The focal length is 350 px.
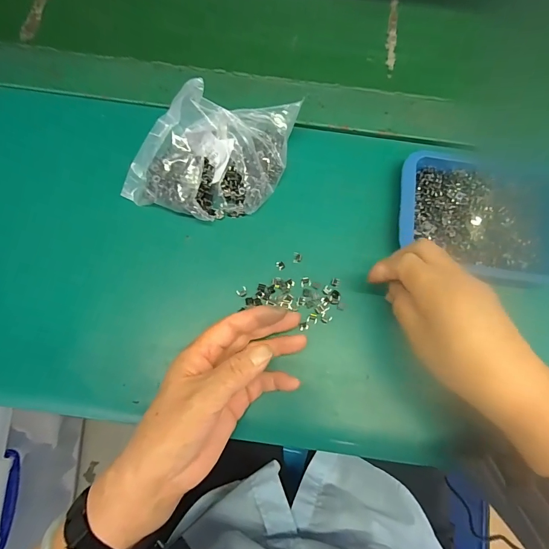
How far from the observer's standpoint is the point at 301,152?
349 mm

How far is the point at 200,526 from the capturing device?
1.209 feet

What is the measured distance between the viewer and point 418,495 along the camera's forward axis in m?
0.420

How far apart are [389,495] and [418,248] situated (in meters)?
0.321

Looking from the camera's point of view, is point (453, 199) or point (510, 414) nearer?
point (510, 414)

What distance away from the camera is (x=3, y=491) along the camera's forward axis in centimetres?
61.1

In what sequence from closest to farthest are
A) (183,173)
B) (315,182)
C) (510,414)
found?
(510,414) < (183,173) < (315,182)

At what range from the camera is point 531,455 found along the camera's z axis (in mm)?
219

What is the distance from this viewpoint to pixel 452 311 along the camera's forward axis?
22.2cm

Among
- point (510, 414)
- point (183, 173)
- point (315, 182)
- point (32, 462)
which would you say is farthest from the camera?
point (32, 462)

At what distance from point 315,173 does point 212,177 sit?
0.101 m

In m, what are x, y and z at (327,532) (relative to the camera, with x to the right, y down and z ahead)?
(0.053, 0.259, 0.358)

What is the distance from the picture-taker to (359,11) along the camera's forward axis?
1.368 ft

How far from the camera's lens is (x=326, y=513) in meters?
0.373

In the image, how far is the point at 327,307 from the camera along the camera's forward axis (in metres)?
0.313

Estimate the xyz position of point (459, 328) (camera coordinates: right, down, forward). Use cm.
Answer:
(11.5, 3.3, 21.9)

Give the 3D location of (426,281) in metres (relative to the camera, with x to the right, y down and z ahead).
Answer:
(0.102, 0.004, 0.236)

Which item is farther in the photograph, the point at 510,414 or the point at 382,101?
the point at 382,101

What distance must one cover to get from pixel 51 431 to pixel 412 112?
3.192 ft

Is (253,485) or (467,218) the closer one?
(467,218)

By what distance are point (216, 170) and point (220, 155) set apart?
0.015 m

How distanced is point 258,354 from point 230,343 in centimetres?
2.9

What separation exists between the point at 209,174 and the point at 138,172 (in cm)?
6.5
